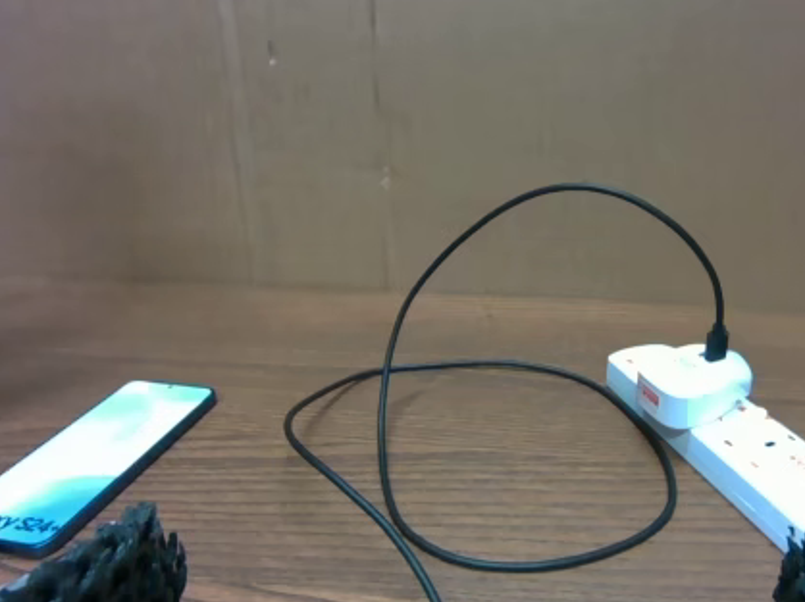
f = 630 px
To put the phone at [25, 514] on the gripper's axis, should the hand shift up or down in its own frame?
down
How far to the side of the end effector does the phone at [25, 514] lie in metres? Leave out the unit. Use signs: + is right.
-0.264
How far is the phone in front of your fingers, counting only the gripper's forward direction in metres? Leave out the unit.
0.196
